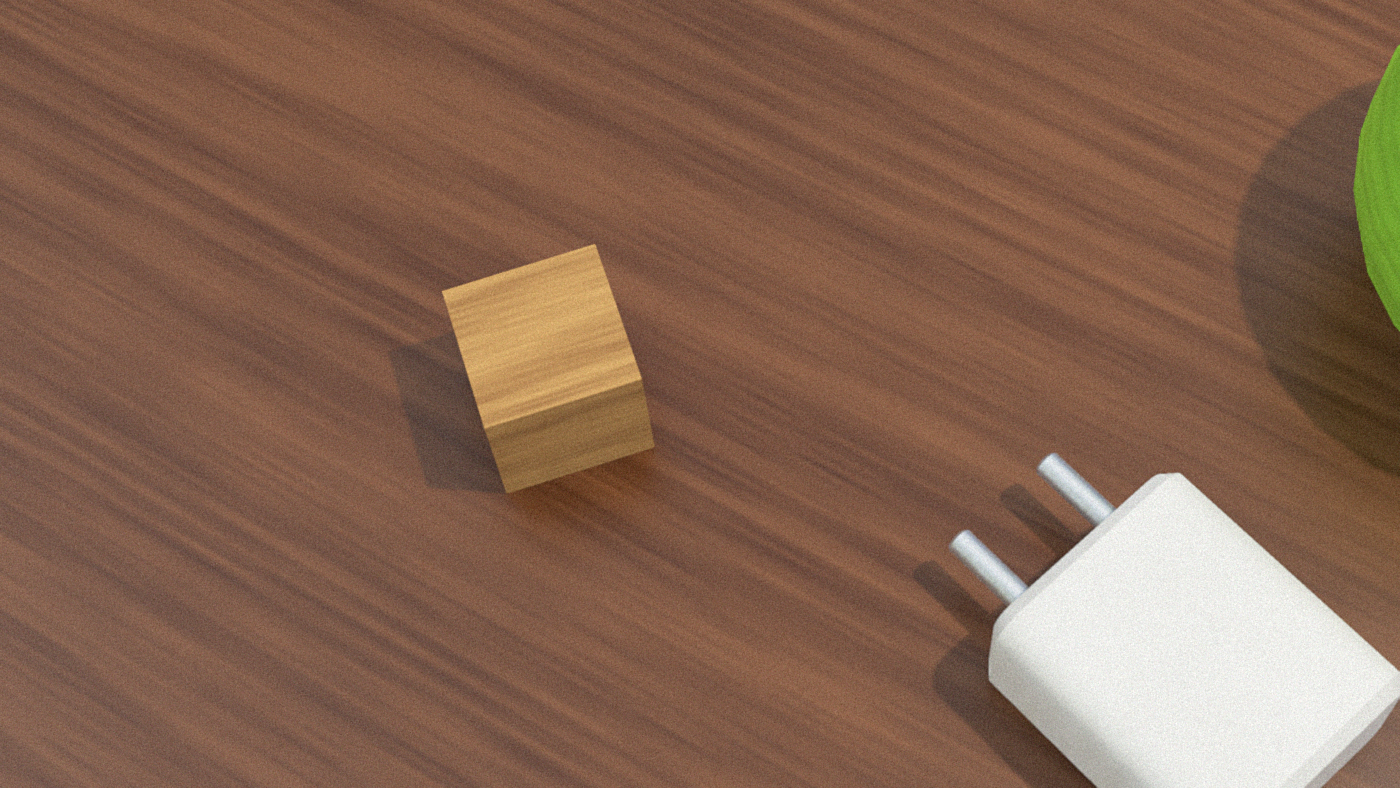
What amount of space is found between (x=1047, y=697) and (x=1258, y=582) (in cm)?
3.5

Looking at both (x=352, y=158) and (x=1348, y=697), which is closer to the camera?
(x=1348, y=697)

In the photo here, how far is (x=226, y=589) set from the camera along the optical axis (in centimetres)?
37.9

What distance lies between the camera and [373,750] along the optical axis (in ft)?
1.201

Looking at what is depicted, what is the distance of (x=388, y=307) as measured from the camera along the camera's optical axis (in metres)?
0.400

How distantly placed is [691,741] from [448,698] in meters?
0.039

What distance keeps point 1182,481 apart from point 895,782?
6.3 cm

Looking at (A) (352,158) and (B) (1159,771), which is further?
(A) (352,158)

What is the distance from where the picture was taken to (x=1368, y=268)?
1.194 ft

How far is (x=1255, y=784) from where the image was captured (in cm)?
32.9

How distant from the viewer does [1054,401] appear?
15.15 inches

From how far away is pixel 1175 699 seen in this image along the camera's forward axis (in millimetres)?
335

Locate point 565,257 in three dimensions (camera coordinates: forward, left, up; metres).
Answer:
(0.373, 0.021, 0.022)

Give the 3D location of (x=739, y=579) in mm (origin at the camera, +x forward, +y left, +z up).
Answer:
(375, -6, -30)

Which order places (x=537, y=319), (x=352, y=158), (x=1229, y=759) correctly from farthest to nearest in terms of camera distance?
1. (x=352, y=158)
2. (x=537, y=319)
3. (x=1229, y=759)

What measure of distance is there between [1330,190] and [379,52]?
169 millimetres

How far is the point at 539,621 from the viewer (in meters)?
0.374
